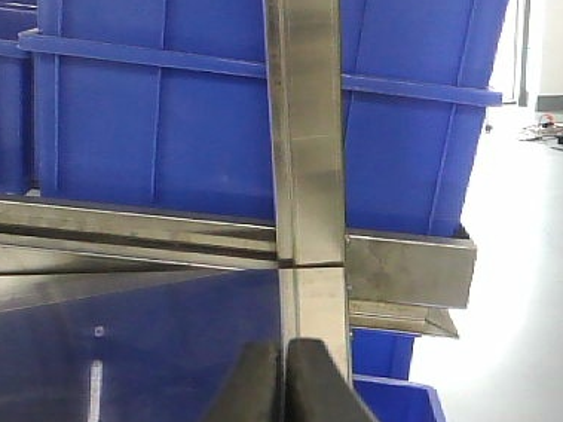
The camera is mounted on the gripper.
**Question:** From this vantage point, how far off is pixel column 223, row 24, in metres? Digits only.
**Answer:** 0.710

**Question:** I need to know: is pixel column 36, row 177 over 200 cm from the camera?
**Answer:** no

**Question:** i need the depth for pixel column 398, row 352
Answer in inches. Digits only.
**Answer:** 56.1

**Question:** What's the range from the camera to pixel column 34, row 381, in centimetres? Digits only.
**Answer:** 49.6

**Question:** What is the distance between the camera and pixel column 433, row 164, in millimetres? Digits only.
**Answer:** 753

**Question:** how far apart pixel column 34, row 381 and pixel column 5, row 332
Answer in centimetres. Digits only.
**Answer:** 9.5

